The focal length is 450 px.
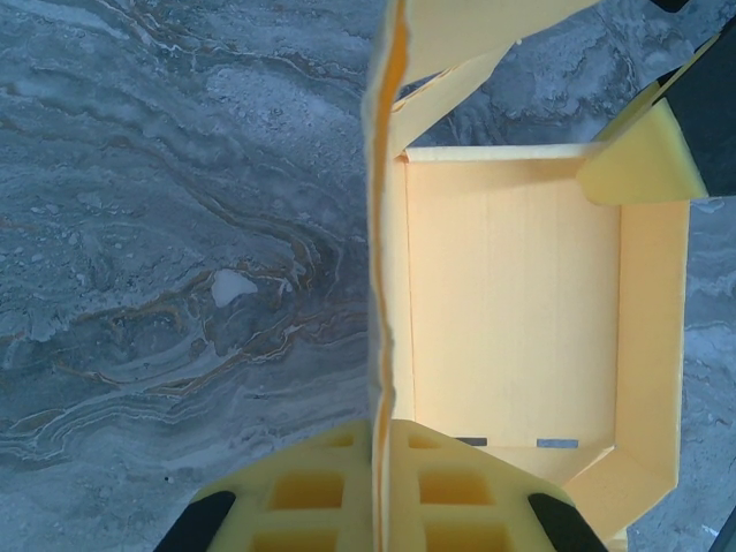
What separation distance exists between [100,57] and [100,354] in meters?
0.156

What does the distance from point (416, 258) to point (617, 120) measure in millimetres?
112

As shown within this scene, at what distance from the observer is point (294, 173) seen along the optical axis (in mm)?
259

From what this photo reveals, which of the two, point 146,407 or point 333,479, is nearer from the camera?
point 333,479

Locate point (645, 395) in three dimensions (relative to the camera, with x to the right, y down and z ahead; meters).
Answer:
(0.121, 0.052, 0.193)

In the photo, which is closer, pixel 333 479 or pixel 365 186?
pixel 333 479

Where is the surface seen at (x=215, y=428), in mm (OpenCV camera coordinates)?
(-69, 69, 205)

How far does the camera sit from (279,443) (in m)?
0.213

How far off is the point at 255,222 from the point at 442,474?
0.639 ft

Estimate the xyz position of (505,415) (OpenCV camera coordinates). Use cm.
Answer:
(6.4, 6.5, 21.0)

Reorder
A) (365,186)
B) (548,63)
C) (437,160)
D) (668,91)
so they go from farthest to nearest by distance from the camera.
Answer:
(548,63) → (365,186) → (437,160) → (668,91)

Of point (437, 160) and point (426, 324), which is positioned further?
point (426, 324)

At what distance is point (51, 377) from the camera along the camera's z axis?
0.613 feet

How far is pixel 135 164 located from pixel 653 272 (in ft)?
0.801

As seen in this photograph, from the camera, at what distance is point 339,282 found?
0.819 ft

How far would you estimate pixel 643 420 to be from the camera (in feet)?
0.640

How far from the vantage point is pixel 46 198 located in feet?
0.676

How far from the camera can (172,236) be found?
0.730 ft

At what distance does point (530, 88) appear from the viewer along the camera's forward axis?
0.366 metres

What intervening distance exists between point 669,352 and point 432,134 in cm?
19.7

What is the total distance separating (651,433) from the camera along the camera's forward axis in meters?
0.193

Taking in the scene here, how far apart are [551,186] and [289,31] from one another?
200 millimetres

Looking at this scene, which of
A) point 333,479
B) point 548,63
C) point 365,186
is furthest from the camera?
point 548,63
